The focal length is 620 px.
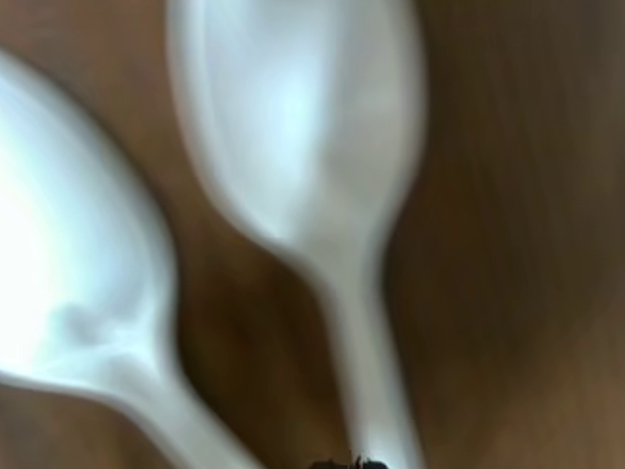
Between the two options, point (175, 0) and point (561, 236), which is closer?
point (175, 0)

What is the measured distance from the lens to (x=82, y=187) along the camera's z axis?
0.101m

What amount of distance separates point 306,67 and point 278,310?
4.4cm

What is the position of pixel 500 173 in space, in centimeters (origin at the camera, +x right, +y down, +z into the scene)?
(4.0, -1.3, 12.9)

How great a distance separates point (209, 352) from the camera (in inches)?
4.50

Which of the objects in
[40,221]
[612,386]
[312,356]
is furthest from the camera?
[612,386]

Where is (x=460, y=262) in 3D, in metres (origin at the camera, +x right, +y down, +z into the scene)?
(0.032, 0.006, 0.130)

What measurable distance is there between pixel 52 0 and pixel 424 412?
10.6cm

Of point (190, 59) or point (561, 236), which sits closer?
point (190, 59)

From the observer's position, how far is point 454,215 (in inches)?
5.00

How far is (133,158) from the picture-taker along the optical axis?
0.104m

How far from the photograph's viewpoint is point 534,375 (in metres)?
0.143

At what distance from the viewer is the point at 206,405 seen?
0.381 feet

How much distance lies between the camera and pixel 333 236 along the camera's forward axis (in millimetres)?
117

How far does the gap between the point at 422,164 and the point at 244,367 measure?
0.173ft

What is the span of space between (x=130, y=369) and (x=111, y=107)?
45 millimetres

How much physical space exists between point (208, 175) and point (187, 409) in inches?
1.71

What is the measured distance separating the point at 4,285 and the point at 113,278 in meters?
0.017

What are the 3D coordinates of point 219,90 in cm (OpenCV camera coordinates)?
(-1.5, -2.4, 10.5)

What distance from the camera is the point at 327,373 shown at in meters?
0.124

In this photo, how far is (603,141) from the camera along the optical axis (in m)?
0.136

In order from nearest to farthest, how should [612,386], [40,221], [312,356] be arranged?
1. [40,221]
2. [312,356]
3. [612,386]
